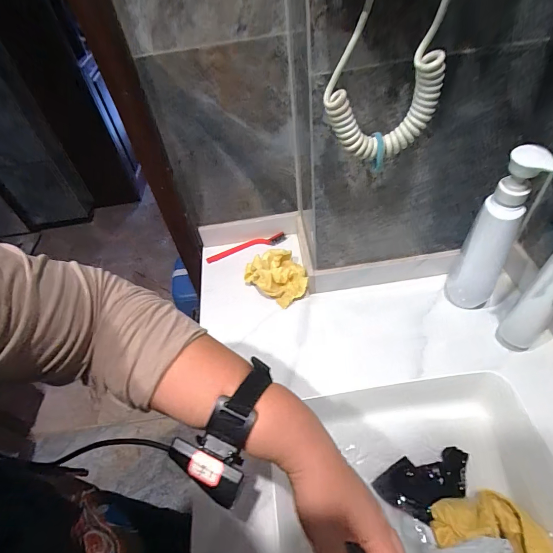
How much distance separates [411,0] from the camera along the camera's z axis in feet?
1.141

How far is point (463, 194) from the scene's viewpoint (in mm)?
521

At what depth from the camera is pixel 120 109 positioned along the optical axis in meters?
0.540

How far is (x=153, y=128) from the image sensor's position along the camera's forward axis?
544mm

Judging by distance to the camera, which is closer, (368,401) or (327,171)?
(327,171)

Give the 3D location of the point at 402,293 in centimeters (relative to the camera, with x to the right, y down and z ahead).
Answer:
(21.5, 3.0, 60.7)

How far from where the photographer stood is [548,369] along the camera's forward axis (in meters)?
0.495

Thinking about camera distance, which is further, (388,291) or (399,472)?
(388,291)

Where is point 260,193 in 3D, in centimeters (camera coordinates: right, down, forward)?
(-3.1, -16.4, 69.8)

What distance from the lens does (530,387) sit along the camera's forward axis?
0.488 meters

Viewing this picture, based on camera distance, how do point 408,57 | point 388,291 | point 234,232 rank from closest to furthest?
point 408,57
point 388,291
point 234,232

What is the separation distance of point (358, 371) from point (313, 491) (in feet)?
0.893

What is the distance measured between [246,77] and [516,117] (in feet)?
1.184

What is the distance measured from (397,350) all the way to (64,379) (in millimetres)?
441

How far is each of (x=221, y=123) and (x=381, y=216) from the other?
0.288 meters

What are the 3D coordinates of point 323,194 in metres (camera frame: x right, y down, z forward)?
(0.065, -0.113, 0.493)

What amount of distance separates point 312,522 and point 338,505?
0.024 meters

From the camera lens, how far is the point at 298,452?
288mm

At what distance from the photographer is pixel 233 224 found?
705mm

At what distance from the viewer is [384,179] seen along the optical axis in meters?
0.478

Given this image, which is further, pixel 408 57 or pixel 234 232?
pixel 234 232

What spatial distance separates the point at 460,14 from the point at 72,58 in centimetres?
180.7

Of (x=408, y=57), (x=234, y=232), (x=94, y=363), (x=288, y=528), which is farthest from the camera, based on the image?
(x=234, y=232)
